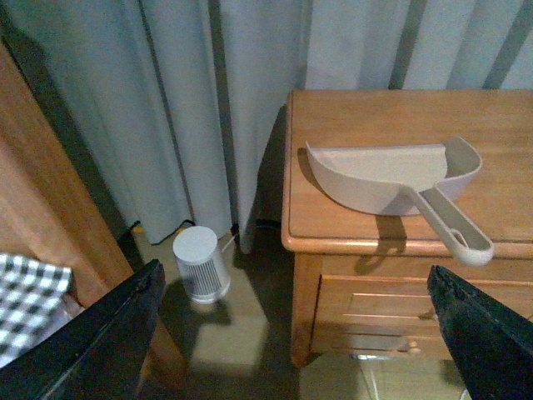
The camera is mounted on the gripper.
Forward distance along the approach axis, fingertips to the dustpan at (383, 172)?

36.3 centimeters

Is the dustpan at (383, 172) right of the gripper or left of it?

right

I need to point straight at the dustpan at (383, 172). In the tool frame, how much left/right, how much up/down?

16.2 centimeters to the right; 13.1 centimeters down

